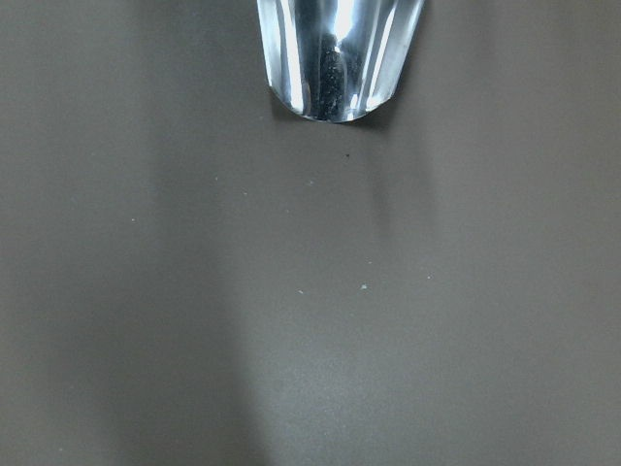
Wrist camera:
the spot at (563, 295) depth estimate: 27.8 cm
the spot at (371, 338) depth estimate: 27.5 cm
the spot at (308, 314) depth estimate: 27.2 cm
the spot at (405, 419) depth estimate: 27.9 cm
